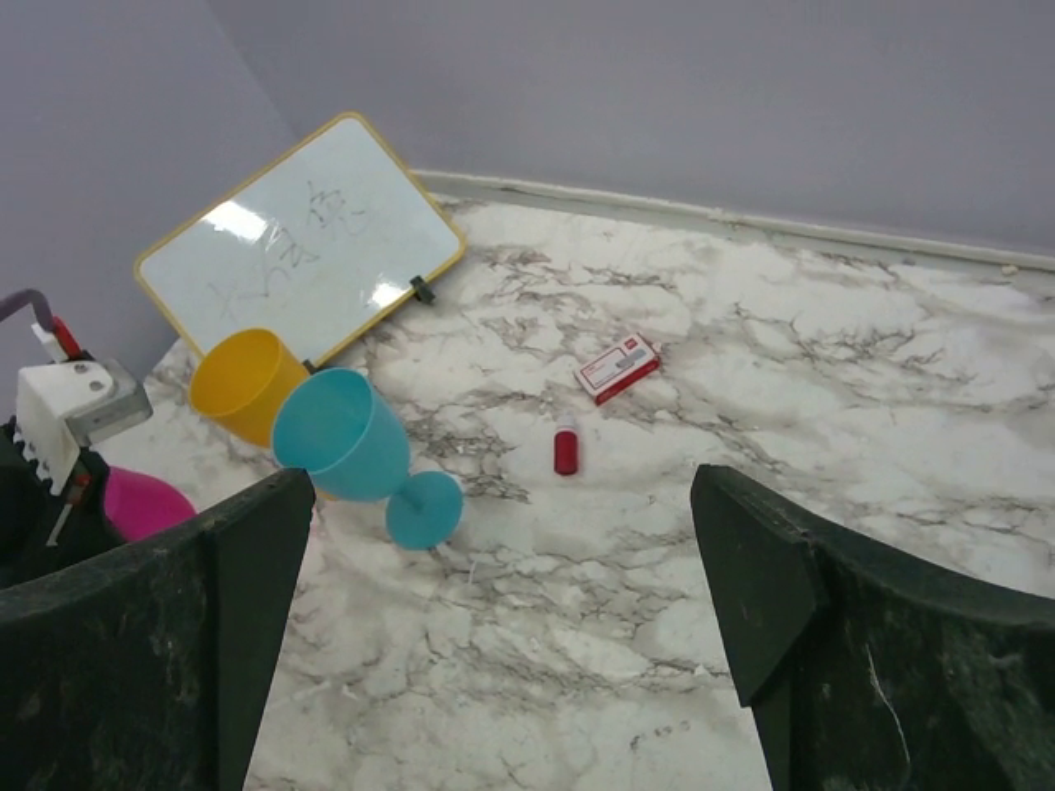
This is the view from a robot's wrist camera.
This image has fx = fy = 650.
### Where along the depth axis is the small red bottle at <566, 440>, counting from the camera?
about 55.6 cm

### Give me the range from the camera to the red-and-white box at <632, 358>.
about 58.2 cm

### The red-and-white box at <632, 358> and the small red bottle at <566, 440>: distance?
about 9.8 cm

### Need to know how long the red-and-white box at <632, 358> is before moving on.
about 7.1 cm

